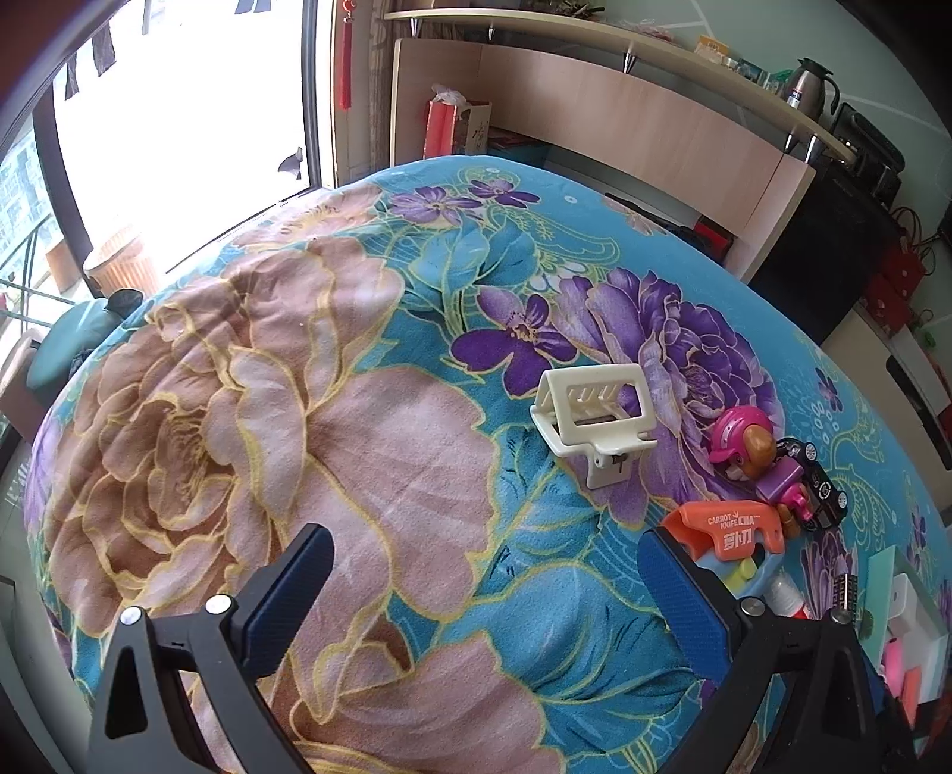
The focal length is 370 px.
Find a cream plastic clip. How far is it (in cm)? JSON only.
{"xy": [576, 412], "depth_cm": 15.0}
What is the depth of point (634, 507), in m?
0.155
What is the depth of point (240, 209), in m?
1.113
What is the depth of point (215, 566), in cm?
11.2
